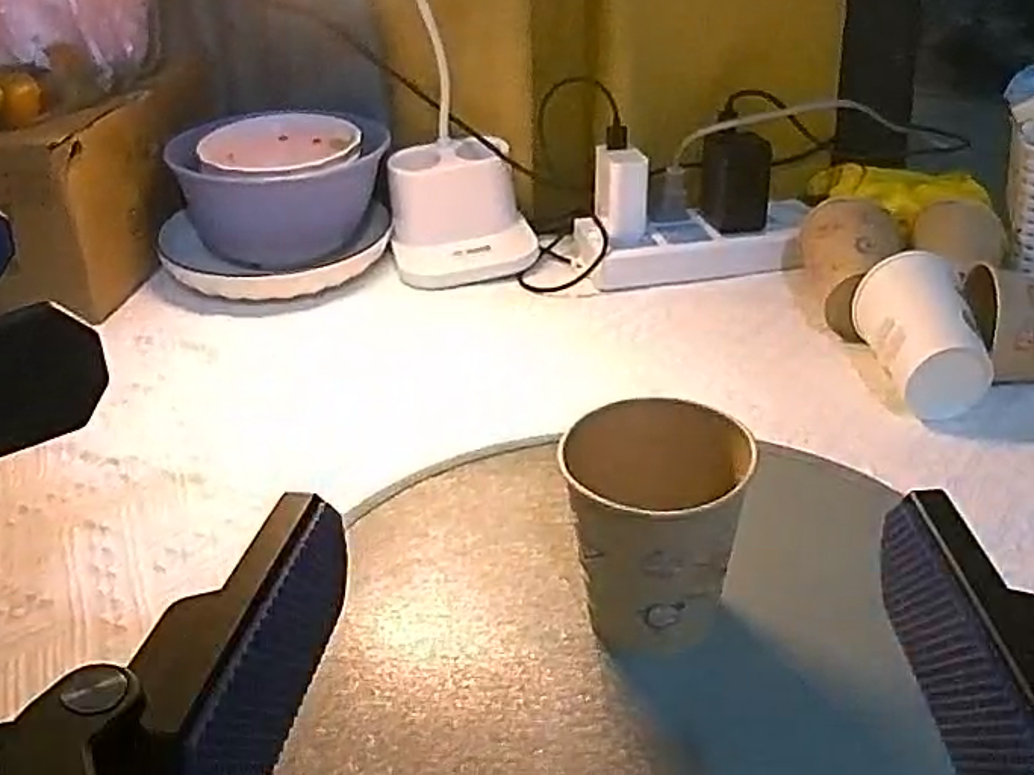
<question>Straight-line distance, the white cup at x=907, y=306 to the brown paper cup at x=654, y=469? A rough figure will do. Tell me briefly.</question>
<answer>Estimated: 21 cm.</answer>
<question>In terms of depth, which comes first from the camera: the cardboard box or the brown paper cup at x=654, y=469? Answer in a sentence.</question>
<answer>The brown paper cup is nearer the lens.</answer>
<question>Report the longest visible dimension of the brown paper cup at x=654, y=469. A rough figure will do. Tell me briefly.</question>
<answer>Approximately 10 cm.</answer>
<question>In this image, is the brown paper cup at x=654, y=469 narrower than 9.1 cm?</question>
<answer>Yes.</answer>
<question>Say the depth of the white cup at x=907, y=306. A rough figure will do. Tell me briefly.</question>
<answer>Roughly 50 cm from the viewpoint.</answer>
